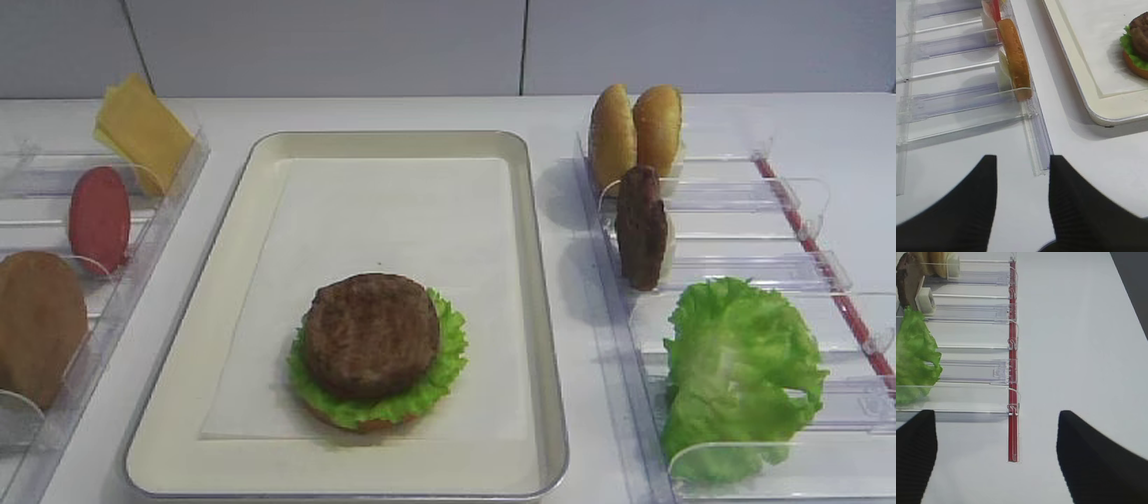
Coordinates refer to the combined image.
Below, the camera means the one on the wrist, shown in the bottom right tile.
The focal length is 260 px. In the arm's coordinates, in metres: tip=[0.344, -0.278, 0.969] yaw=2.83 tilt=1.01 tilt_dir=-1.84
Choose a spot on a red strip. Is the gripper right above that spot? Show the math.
Red strip: at (1012, 357)
Where the gripper would land: (1006, 493)
Offset right in the picture ≈ 0.011 m
Offset up in the picture ≈ 0.178 m
Picture right, in the arm's axes = (cos(yaw), sin(yaw)) = (cos(2.83), sin(2.83)) = (-0.952, 0.307)
Picture up, in the arm's axes = (-sin(yaw), cos(yaw)) = (-0.307, -0.952)
Move = offset right * picture right + offset up * picture up = 0.011 * (-0.952, 0.307) + 0.178 * (-0.307, -0.952) = (-0.065, -0.166) m
New position = tip + move = (0.344, -0.278) + (-0.065, -0.166) = (0.279, -0.444) m
Length of the move = sqrt((-0.065)^2 + (-0.166)^2) = 0.178 m
Lined up (within 0.02 m)? 0.178 >= 0.02, so no
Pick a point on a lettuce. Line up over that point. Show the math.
Lettuce: at (911, 364)
Where the gripper would land: (1006, 493)
Offset right in the picture ≈ -0.105 m
Offset up in the picture ≈ 0.124 m
Picture right, in the arm's axes = (cos(yaw), sin(yaw)) = (cos(2.83), sin(2.83)) = (-0.952, 0.307)
Picture up, in the arm's axes = (-sin(yaw), cos(yaw)) = (-0.307, -0.952)
Move = offset right * picture right + offset up * picture up = -0.105 * (-0.952, 0.307) + 0.124 * (-0.307, -0.952) = (0.062, -0.150) m
New position = tip + move = (0.344, -0.278) + (0.062, -0.150) = (0.406, -0.428) m
Length of the move = sqrt(0.062^2 + (-0.150)^2) = 0.162 m
Lined up already (within 0.02 m)? 0.162 >= 0.02, so no
